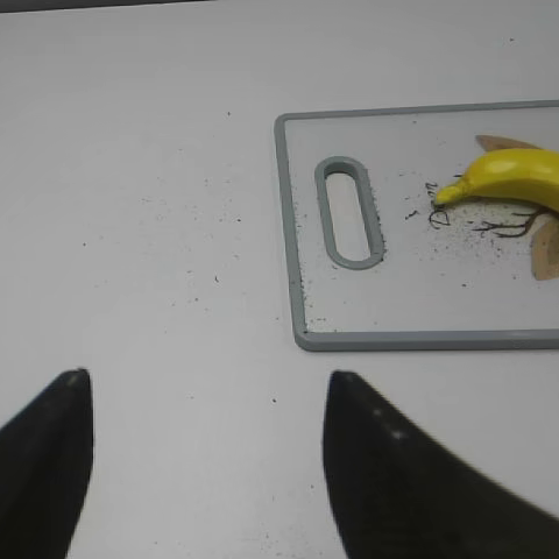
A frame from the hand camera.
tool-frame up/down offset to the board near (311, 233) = 5.3 cm down.
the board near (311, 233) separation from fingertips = 31.2 cm.
